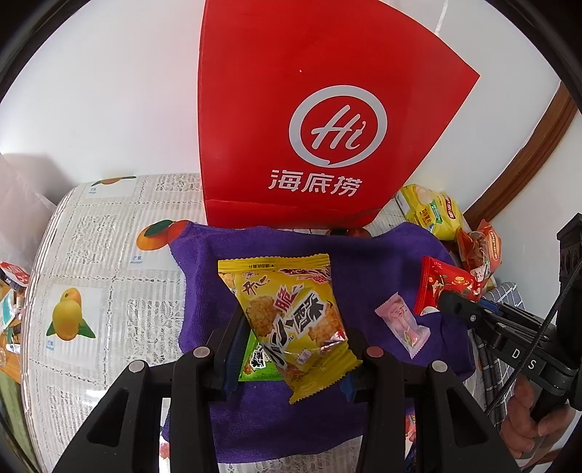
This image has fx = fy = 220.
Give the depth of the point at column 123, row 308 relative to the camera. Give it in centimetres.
~18.6 cm
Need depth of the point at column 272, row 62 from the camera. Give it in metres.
~0.105 m
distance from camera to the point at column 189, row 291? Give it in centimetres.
~20.0 cm
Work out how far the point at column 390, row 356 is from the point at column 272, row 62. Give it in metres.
~0.172 m
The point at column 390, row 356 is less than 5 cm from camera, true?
no
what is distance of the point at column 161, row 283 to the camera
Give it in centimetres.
~21.3 cm
